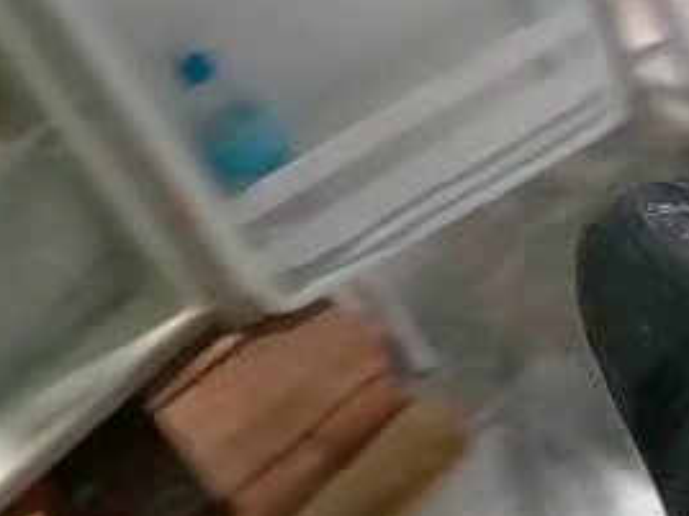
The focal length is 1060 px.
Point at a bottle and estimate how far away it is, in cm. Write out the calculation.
Location: (242, 137)
Opposite edges: (190, 55), (264, 176)
Span in the image = √((264 - 190)² + (176 - 55)²) = 142 px
Real span ≈ 11.7 cm
Distance = focal length · real span / span in the image = 1060 · 11.7 / 142 = 87.3 cm
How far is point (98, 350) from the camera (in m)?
1.072
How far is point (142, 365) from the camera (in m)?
1.028
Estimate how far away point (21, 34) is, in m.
0.850
